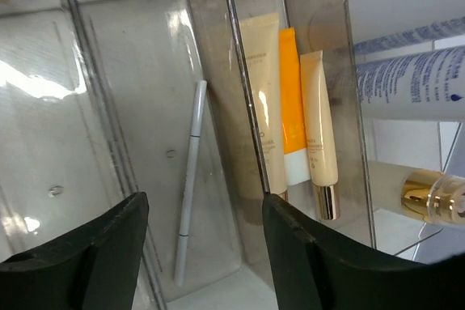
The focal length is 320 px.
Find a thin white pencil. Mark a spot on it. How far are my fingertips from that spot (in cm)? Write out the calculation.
Where the fingertips would meet: pixel (203, 198), depth ~ 14.9 cm
Thin white pencil: pixel (201, 86), depth ~ 22.6 cm
Ahead = object depth - fingertip depth = 22.6 - 14.9 = 7.7 cm
Right of the fingertips ~ -0.1 cm
Down from the fingertips ~ -6.9 cm
Straight-line distance = sqrt(ahead**2 + right**2 + down**2) = sqrt(7.7**2 + (-0.1)**2 + (-6.9)**2) = 10.3 cm
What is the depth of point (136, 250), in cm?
12.8
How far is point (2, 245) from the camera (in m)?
0.20
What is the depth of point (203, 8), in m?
0.20
